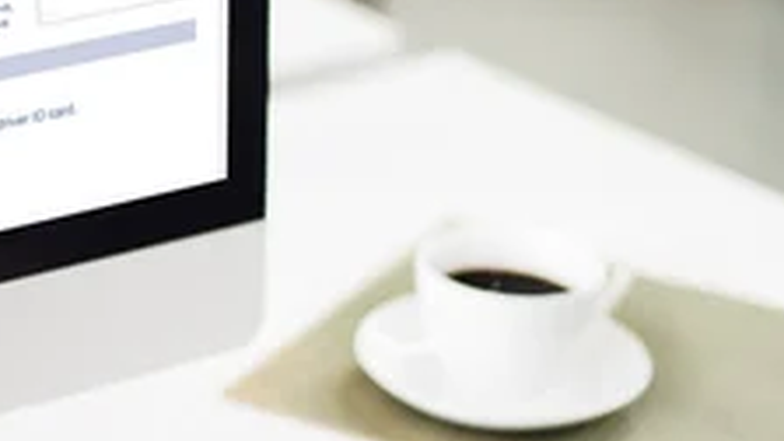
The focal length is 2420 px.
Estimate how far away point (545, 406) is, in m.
1.38
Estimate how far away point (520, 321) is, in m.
1.35
